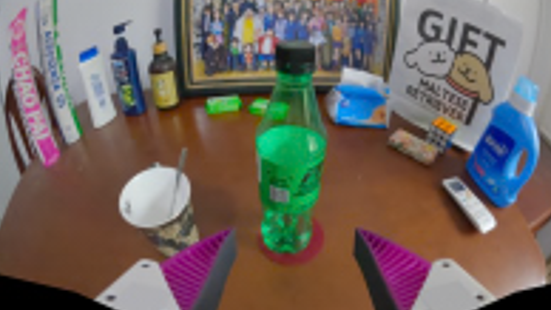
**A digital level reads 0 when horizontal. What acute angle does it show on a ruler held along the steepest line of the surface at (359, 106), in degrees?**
76°.

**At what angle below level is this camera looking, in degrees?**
39°.

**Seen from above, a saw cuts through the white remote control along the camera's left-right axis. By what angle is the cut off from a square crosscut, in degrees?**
9°.

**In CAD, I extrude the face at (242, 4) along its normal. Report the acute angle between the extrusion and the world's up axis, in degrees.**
78°.

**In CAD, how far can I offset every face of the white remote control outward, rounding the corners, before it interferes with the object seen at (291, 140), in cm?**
27 centimeters.

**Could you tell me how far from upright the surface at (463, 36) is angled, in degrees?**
1°.

